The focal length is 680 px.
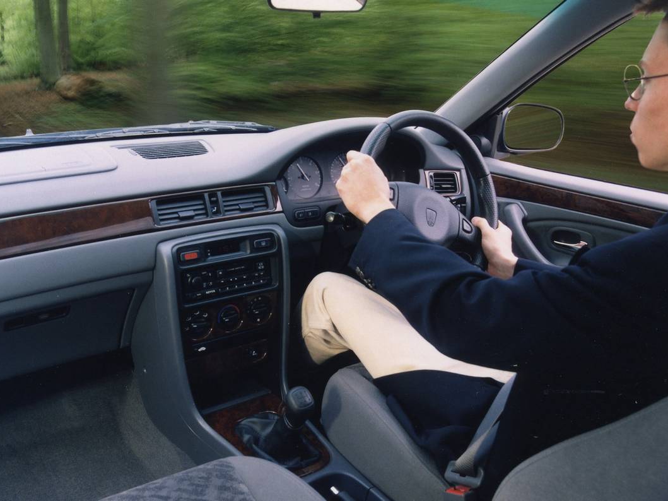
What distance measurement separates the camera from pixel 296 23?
18.4ft

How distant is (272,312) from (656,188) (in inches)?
61.7

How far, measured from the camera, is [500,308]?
1.21 m

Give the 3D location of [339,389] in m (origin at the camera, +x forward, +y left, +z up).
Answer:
(2.01, -0.02, -0.41)

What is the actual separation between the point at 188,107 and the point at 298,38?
3.62 feet

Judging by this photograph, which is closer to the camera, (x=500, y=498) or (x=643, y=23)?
(x=500, y=498)

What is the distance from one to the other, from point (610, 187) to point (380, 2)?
2756mm

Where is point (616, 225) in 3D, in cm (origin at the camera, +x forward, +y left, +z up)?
(267, -111, 10)

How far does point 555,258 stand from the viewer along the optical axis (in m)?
2.95

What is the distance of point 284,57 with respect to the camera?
5.71m

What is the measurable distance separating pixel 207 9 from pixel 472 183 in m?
4.16

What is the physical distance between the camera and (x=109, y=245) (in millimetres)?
2110

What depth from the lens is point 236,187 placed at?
7.74ft

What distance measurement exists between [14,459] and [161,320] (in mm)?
886

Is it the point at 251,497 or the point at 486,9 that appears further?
the point at 486,9

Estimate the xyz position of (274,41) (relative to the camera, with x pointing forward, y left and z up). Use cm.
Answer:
(583, 52, 180)

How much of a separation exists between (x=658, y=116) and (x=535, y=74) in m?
1.59

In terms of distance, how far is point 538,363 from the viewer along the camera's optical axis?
1200 millimetres

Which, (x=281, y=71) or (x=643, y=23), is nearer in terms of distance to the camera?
(x=643, y=23)

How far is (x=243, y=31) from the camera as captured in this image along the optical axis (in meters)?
5.91

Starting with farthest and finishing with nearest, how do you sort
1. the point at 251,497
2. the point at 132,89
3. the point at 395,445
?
1. the point at 132,89
2. the point at 395,445
3. the point at 251,497

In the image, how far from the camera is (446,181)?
256 cm

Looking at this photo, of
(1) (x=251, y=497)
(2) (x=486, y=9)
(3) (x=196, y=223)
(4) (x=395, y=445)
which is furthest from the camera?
(2) (x=486, y=9)
